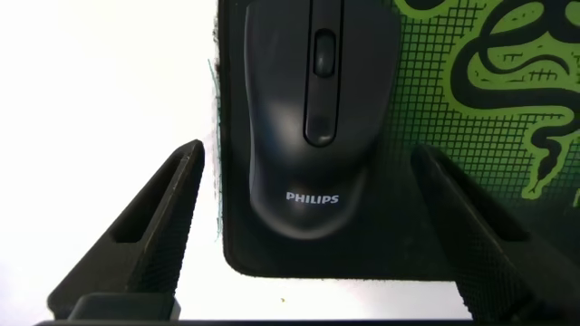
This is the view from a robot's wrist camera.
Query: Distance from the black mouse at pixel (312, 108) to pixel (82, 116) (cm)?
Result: They're about 11.5 cm apart.
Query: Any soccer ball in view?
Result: nope
